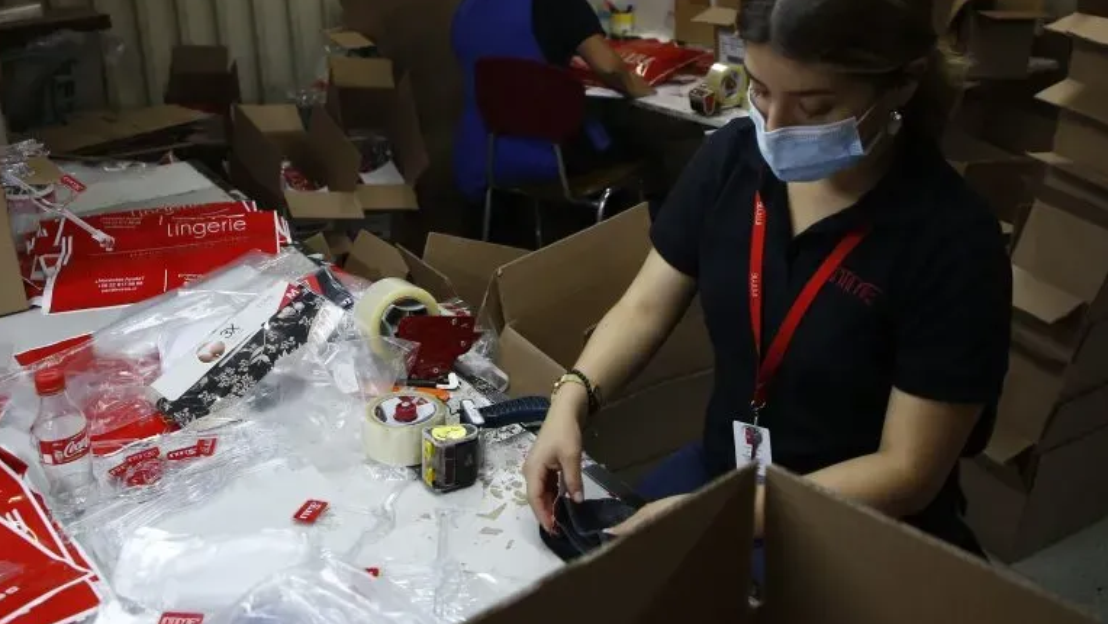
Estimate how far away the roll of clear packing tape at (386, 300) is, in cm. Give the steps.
Edges: (368, 345), (429, 292)
Actual size: about 12.2 cm
Size in pixels = sqrt((429 - 368)^2 + (345 - 292)^2) = 81 px
Focal length: about 970 px
Depth = focal length * actual size / size in pixels = 970 * 12.2 / 81 = 146.1 cm
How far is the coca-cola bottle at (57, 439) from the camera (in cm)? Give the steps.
Edges: (54, 367), (68, 493)
Actual size: about 16.8 cm
Size in pixels = sqrt((68 - 54)^2 + (493 - 367)^2) = 127 px
Depth = focal length * actual size / size in pixels = 970 * 16.8 / 127 = 128.3 cm
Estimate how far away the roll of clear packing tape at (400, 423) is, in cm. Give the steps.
Edges: (364, 416), (446, 416)
Actual size: about 10.5 cm
Size in pixels = 446 - 364 = 82 px
Depth = focal length * actual size / size in pixels = 970 * 10.5 / 82 = 124.2 cm
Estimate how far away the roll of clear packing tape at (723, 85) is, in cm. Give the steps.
Edges: (724, 62), (724, 108)
Actual size: about 14.5 cm
Size in pixels = 108 - 62 = 46 px
Depth = focal length * actual size / size in pixels = 970 * 14.5 / 46 = 305.8 cm
